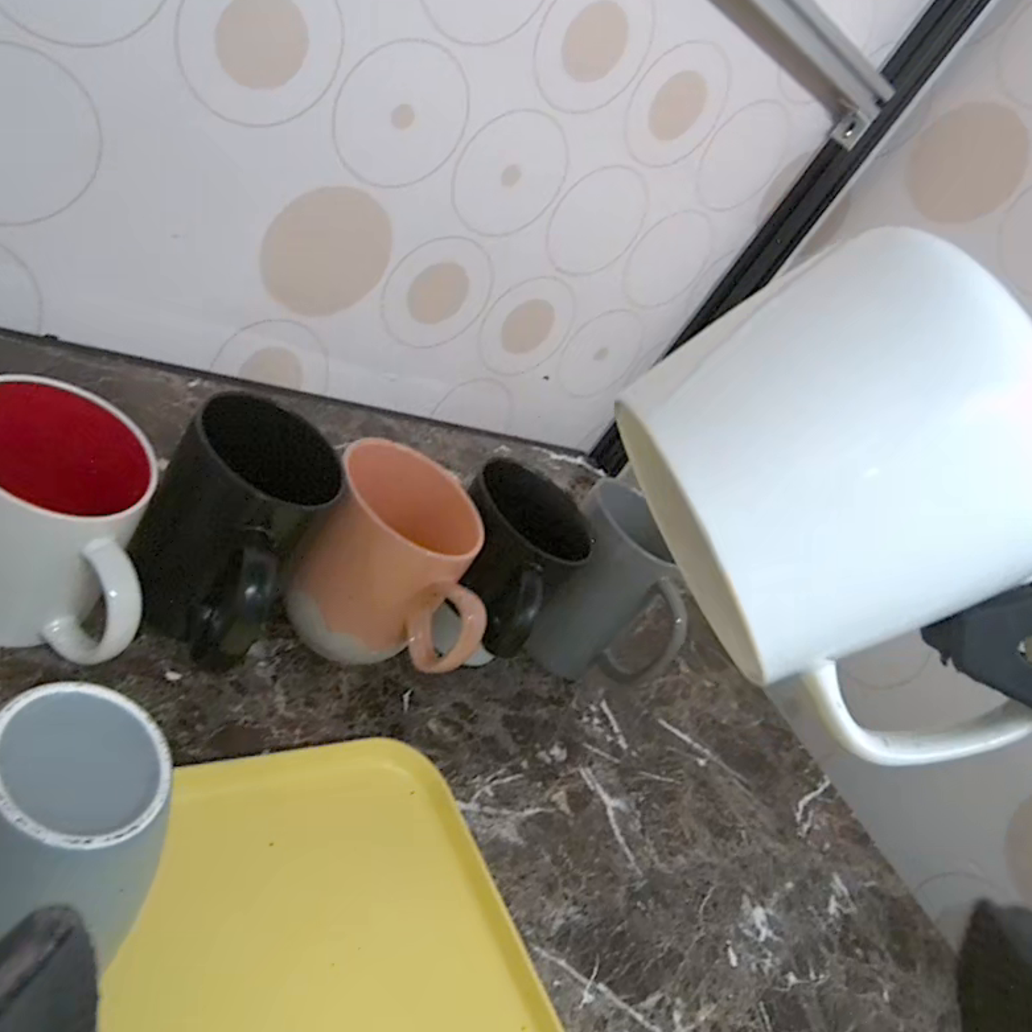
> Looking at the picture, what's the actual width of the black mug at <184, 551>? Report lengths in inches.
The real-world width of the black mug at <184, 551> is close to 2.9 inches.
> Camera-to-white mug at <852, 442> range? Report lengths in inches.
The depth of the white mug at <852, 442> is 7.8 inches.
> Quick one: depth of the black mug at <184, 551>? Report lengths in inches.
The estimated depth of the black mug at <184, 551> from the camera is 16.8 inches.
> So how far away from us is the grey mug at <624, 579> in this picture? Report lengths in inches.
The camera depth at the grey mug at <624, 579> is 22.8 inches.
